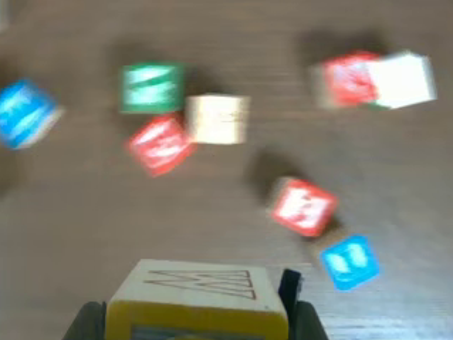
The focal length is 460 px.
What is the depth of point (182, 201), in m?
0.338
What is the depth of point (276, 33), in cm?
33.3
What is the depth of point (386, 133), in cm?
33.6
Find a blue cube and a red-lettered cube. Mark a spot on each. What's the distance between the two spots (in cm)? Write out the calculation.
Blue cube: pixel (350, 261), depth ≈ 30.8 cm
Red-lettered cube: pixel (306, 205), depth ≈ 30.9 cm
Offset in the image plane ≈ 4.7 cm
Depth offset = 30.9 - 30.8 = 0.1 cm
Total distance = √(offset in the image plane² + depth offset²) = √(4.7² + 0.1²) = 4.7 cm
